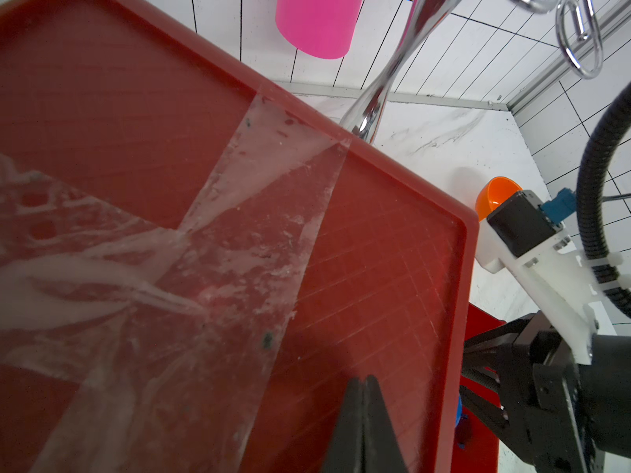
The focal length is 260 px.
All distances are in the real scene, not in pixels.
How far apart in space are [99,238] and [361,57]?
0.468 meters

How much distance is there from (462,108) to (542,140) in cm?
23.3

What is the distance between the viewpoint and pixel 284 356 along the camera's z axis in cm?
9.1

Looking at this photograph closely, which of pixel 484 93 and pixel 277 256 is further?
pixel 484 93

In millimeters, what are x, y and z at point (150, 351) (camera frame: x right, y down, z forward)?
(-48, 32, 82)

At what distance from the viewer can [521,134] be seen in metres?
0.653

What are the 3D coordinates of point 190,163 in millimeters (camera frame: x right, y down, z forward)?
(-48, -26, 105)

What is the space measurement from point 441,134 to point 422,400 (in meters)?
0.537

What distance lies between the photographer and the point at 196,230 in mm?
97

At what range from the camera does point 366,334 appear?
101mm

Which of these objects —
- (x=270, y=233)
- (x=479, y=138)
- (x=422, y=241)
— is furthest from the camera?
(x=479, y=138)

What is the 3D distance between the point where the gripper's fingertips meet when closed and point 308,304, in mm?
29

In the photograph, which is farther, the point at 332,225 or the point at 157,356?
the point at 332,225

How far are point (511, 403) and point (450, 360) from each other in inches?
3.03

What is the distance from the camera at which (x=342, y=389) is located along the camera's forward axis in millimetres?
93

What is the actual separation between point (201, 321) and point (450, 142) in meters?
0.575

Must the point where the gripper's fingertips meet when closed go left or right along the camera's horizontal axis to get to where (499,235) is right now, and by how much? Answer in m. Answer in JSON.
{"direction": "right", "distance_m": 0.103}

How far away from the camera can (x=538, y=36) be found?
493 millimetres

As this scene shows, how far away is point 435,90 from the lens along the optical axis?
1.813ft

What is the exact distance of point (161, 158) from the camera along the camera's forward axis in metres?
0.104

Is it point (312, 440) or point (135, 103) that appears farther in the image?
point (135, 103)

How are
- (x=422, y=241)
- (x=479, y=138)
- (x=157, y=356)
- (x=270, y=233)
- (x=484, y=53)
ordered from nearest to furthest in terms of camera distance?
1. (x=157, y=356)
2. (x=270, y=233)
3. (x=422, y=241)
4. (x=484, y=53)
5. (x=479, y=138)

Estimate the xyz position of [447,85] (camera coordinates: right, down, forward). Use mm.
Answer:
(284, -302, 550)

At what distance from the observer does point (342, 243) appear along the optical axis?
0.112 meters

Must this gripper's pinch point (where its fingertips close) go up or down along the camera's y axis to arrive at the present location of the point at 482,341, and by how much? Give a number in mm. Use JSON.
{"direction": "down", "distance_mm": 23}

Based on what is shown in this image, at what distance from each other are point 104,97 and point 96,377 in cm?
9.2

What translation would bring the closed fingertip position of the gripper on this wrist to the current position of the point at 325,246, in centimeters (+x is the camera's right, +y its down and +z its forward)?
(-0.2, -4.7, 1.4)
